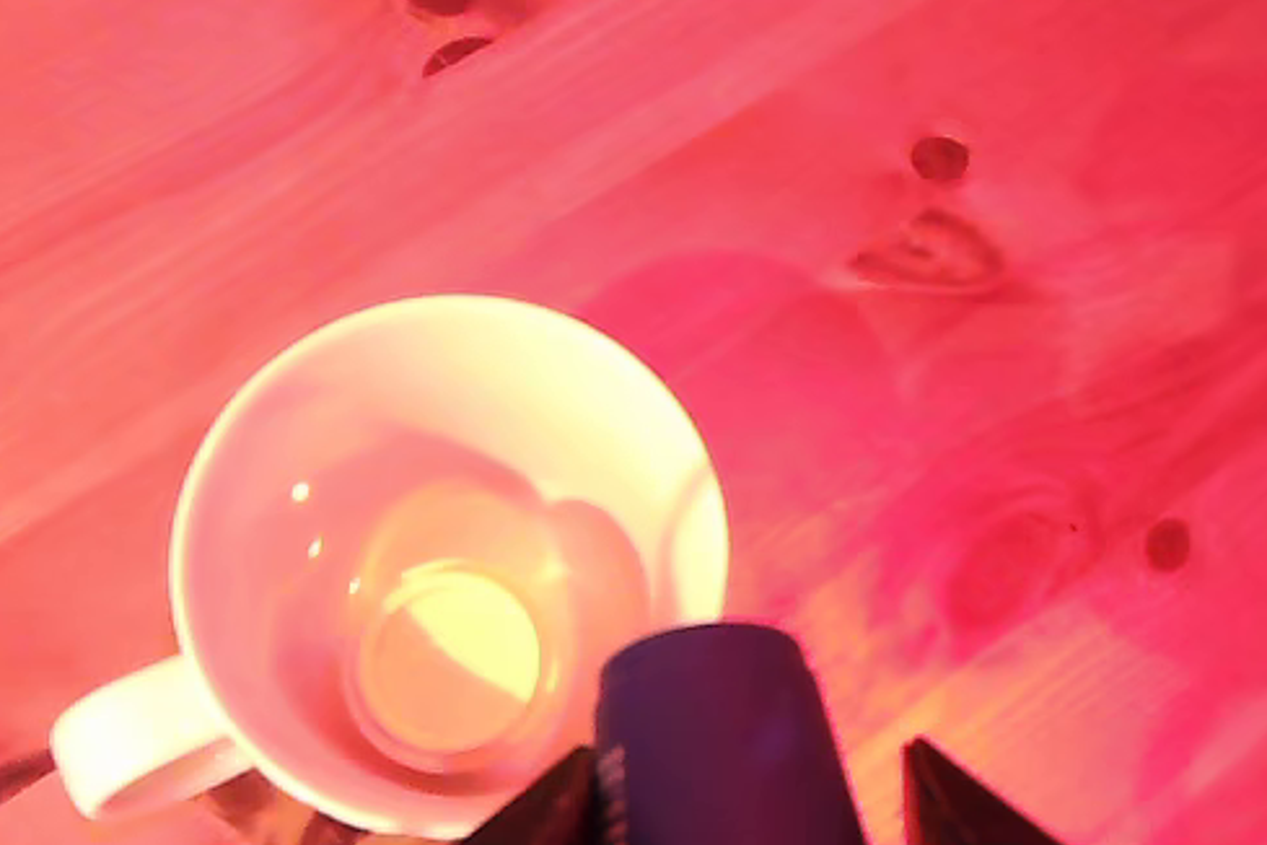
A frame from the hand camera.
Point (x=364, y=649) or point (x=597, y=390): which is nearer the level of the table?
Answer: point (x=364, y=649)
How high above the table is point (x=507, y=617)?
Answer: approximately 4.8cm
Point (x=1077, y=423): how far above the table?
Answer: approximately 0.0cm
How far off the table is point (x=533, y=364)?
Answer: approximately 7.0cm
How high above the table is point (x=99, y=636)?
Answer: approximately 0.0cm
